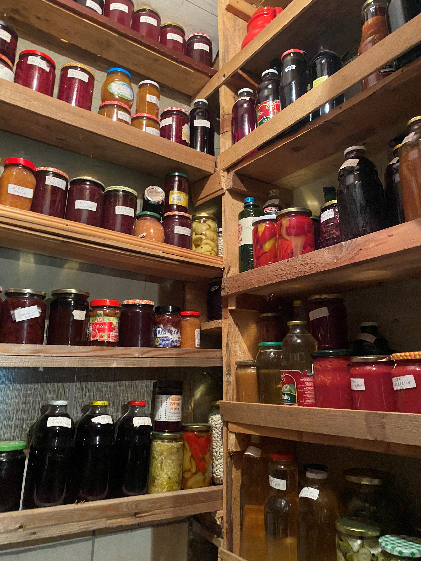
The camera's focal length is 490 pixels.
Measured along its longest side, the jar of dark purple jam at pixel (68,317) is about 6in.
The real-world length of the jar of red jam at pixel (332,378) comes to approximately 5in.
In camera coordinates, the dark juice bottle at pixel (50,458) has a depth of 44in.
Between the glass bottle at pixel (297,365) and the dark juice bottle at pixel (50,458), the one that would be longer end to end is the dark juice bottle.
